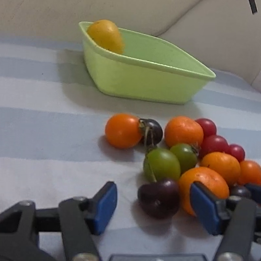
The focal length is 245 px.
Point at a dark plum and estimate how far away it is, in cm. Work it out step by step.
Pixel: (159, 197)
Edges: (139, 205), (179, 195)
Span in pixels = sqrt((179 - 139)^2 + (205 - 195)^2) = 41 px
Real span ≈ 2.8 cm
Distance from the camera = focal length * real span / span in pixels = 245 * 2.8 / 41 = 16.7 cm
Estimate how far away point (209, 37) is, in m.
0.550
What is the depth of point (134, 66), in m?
0.253
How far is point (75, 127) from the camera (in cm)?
21.4
